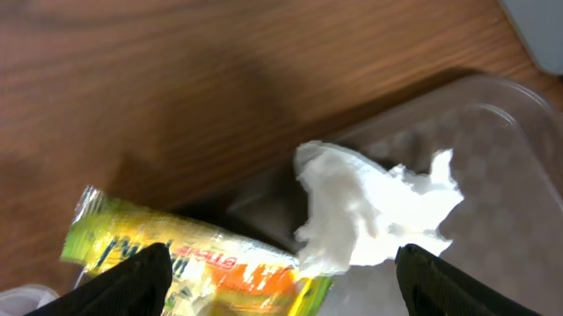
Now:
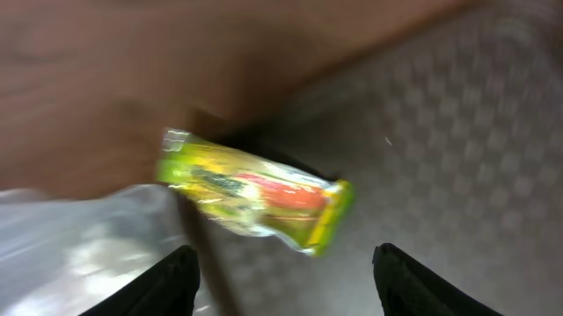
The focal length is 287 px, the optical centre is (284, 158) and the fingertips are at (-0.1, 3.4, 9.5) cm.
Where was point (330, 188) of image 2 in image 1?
[302, 269]
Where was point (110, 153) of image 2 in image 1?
out of view
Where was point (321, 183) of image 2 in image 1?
[291, 260]
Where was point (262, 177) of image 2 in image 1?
[211, 254]
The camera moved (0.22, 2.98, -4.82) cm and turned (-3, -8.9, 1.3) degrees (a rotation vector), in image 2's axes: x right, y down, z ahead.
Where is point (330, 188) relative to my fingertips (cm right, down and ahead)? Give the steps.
In image 1: (302, 269)
Lens distortion: small
Without the rotation = (302, 269) rotated by (3, 8.9, -1.3) degrees = (349, 253)
Disparity in y = 253 - 188 = 65 px
Pixels from centre = 253 - 158 = 95 px
Depth = (focal length * move down - pixels from centre * move ahead) / disparity = (287 * 2.98 - 95 * (-4.82)) / 65 = (855.26 - (-457.9)) / 65 = 1313.16 / 65 = 20.2 cm
Right of the camera = (x - centre x) * depth / focal length = (330 - 284) * 20.2 / 287 = 3.2 cm
Down from the camera = (y - centre y) * depth / focal length = (188 - 158) * 20.2 / 287 = 2.1 cm
Offset = (right, down, depth) - fingertips = (3.2, 2.1, 20.2) - (-0.1, 3.4, 9.5) = (3.3, -1.3, 10.7) cm
Is that point where the fingertips would close? no
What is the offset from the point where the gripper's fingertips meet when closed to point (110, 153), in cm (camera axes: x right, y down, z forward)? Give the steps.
In image 1: out of view, so can't triangulate
Depth by eye ~ 23.7 cm
Right of the camera = (x - centre x) * depth / focal length = (110 - 284) * 23.7 / 287 = -14.4 cm
Down from the camera = (y - centre y) * depth / focal length = (153 - 158) * 23.7 / 287 = -0.4 cm
Offset = (right, down, depth) - fingertips = (-14.4, -0.4, 23.7) - (-0.1, 3.4, 9.5) = (-14.3, -3.8, 14.2) cm
Is that point where the fingertips would close? no
